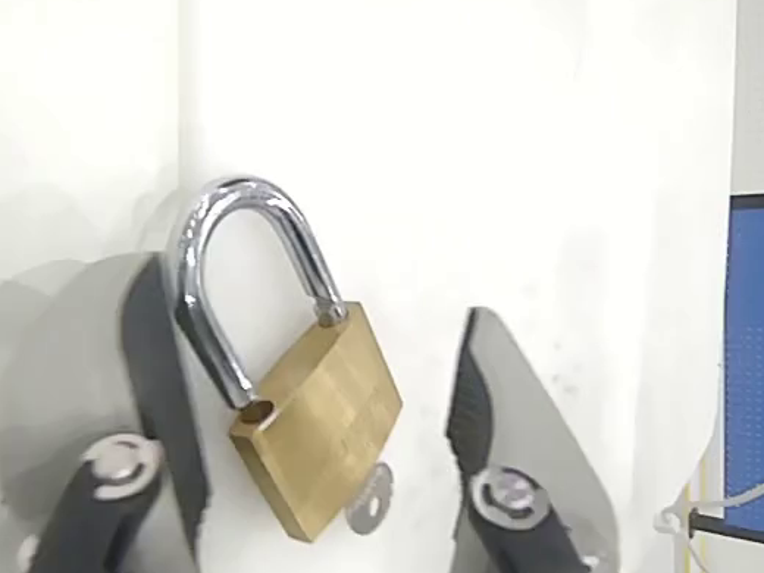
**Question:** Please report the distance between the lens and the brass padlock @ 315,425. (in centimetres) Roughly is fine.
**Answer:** 15 cm

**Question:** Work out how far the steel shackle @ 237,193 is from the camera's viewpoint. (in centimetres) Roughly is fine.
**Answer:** 14 cm

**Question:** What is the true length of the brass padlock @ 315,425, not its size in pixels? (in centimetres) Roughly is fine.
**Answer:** 8 cm

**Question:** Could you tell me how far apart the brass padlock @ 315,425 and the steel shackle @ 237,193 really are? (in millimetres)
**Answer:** 52 mm

